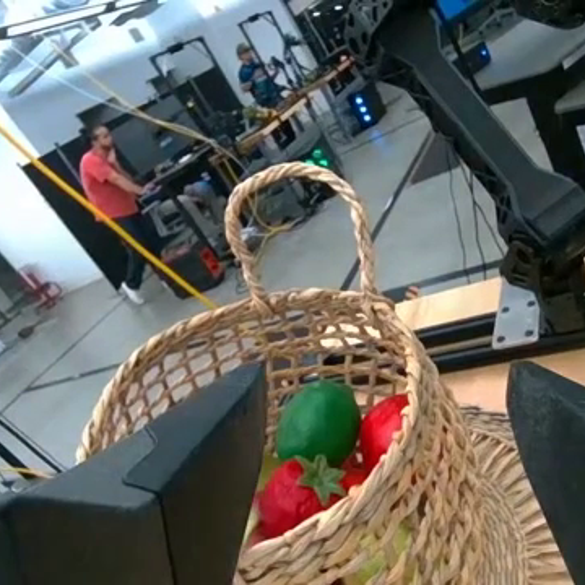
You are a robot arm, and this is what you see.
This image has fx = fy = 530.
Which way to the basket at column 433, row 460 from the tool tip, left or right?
The basket at column 433, row 460? right.
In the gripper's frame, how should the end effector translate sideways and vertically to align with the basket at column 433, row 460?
It's 4.4 cm right and 12.8 cm down.
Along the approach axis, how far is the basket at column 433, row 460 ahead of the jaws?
14.6 cm or so.
